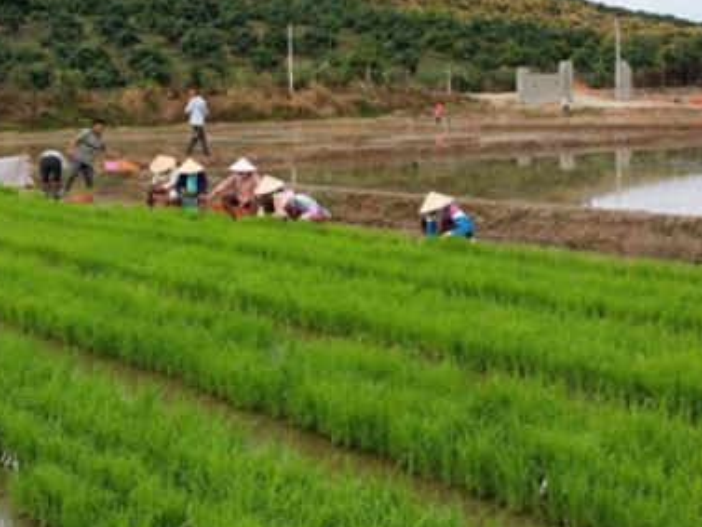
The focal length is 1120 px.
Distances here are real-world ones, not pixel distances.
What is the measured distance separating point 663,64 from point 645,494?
54.9 m

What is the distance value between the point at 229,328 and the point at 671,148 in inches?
689

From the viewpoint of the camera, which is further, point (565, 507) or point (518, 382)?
point (518, 382)

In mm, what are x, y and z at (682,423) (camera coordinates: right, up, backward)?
(1239, -599, -4283)

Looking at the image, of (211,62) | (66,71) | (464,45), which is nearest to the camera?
(66,71)

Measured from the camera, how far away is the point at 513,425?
427 cm

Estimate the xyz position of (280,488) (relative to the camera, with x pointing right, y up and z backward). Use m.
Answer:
(-0.24, -0.75, -3.75)

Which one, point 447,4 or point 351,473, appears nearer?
point 351,473

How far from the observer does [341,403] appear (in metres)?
4.69

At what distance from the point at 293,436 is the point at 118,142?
22868 millimetres

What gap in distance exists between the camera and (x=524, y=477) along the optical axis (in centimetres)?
389

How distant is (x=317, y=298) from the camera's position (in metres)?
6.82

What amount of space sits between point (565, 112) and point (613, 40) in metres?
28.8

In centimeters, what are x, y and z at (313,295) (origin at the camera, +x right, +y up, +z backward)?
(-23, -20, -697)

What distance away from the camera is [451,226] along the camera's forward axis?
387 inches

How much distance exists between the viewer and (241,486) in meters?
3.69

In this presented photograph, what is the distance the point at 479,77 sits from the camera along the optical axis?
48.5 m

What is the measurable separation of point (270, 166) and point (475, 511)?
1602cm

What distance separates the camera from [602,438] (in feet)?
13.6

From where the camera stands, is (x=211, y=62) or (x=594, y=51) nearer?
(x=211, y=62)

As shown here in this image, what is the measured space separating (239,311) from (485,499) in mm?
3010

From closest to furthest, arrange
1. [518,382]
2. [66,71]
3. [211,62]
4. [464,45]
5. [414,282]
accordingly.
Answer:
[518,382], [414,282], [66,71], [211,62], [464,45]

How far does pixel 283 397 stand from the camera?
5.02 m
